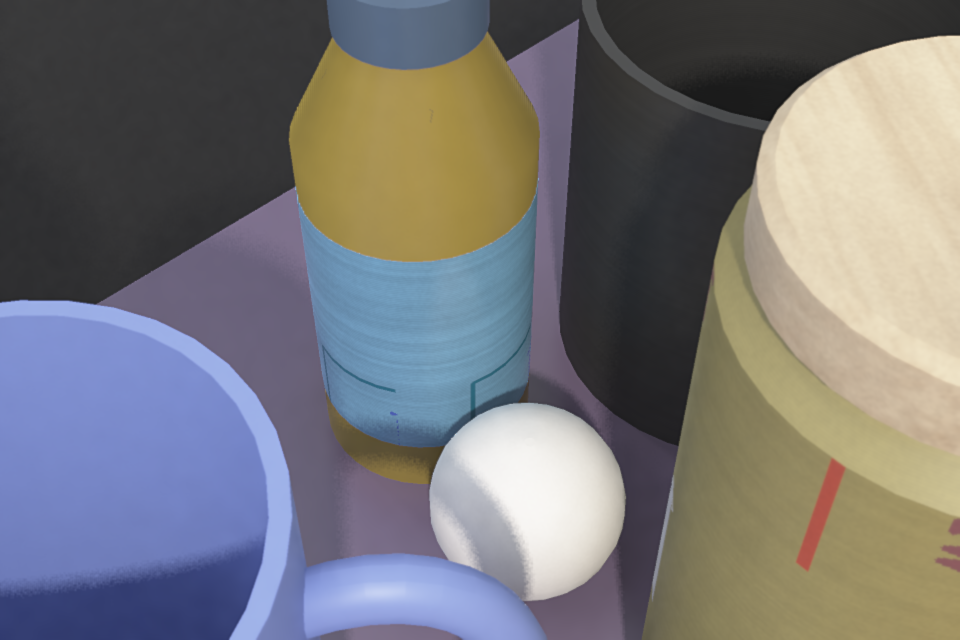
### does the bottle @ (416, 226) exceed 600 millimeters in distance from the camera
no

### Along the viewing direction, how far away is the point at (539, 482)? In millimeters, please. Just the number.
260

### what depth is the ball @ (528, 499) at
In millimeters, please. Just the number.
259

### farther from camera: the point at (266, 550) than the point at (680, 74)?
no

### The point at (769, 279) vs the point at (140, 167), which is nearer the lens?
point at (769, 279)

